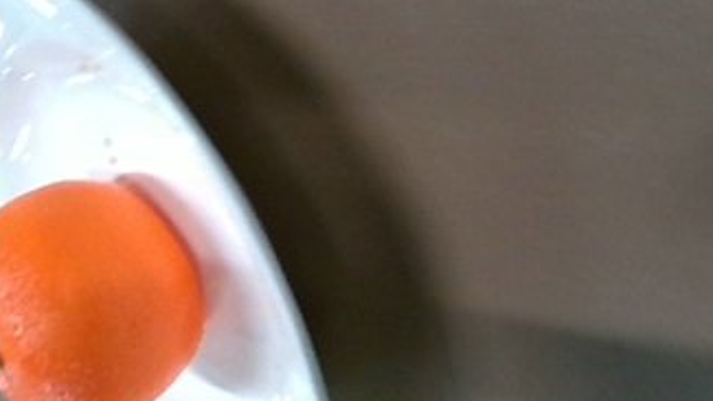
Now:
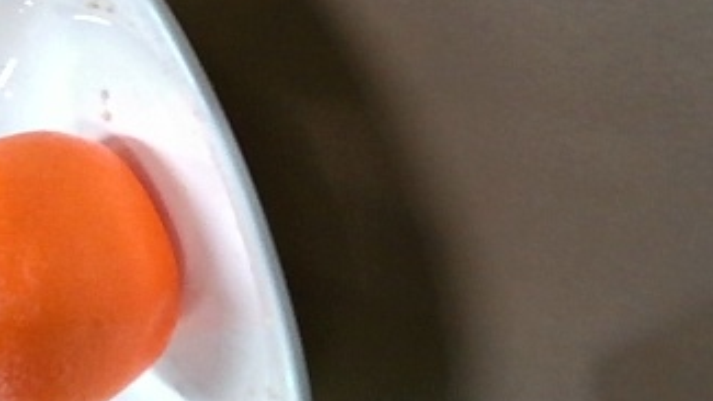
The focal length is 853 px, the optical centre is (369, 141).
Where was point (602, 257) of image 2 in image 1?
[507, 169]
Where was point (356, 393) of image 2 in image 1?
[360, 342]
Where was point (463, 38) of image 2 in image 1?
[369, 23]
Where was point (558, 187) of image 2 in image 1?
[463, 122]
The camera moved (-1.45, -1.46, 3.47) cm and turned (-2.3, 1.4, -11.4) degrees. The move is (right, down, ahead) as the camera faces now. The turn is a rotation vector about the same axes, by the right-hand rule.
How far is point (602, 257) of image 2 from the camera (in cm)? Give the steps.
Same point in image 1: (507, 169)
Lens distortion: small
Without the rotation = (507, 169) rotated by (2.3, -1.4, 11.4) degrees = (481, 159)
Disparity in x = 481 - 602 = -121 px
Pixels from centre = 481 - 369 = 112 px
Depth = (focal length × move right - pixels from centre × move ahead) / disparity = (853 × (-1.45) - 112 × 3.47) / (-121) = (-1236.85 - 388.64) / (-121) = -1625.49 / (-121) = 13.4 cm
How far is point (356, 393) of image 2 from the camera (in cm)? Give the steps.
Same point in image 1: (360, 342)
Lens distortion: small
Without the rotation = (360, 342) rotated by (2.3, -1.4, 11.4) degrees = (304, 299)
Disparity in y = 299 - 393 = -94 px
Pixels from centre = 299 - 141 = 158 px
Depth = (focal length × move down - pixels from centre × move ahead) / disparity = (853 × (-1.46) - 158 × 3.47) / (-94) = (-1245.38 - 548.26) / (-94) = -1793.64 / (-94) = 19.1 cm
